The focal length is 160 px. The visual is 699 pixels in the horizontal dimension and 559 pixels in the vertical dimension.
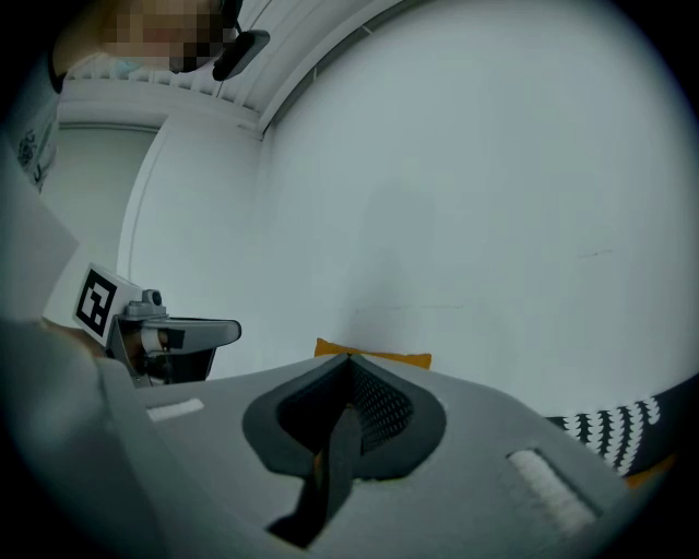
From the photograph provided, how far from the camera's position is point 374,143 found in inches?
19.71

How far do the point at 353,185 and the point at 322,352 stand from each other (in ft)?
1.990

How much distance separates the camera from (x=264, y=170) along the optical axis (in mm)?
1157

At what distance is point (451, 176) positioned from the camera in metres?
0.343

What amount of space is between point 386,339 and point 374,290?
148mm

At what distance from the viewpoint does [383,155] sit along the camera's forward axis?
18.74 inches

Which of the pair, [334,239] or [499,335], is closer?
[499,335]

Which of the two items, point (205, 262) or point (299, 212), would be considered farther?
point (205, 262)

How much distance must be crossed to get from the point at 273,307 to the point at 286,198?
2.181 ft

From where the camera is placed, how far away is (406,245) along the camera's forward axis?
1.415 ft

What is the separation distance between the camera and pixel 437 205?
374 mm

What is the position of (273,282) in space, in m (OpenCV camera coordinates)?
(-0.468, 0.030, 0.950)

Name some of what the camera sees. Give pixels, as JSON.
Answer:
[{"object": "cushion", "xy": [376, 355]}]

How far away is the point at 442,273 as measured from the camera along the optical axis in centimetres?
36.7

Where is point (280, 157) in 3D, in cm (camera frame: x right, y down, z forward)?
(-53.6, -90.9, 103.9)

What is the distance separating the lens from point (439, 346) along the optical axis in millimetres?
359

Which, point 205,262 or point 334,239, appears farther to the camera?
point 205,262

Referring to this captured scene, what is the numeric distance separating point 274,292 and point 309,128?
1.040m
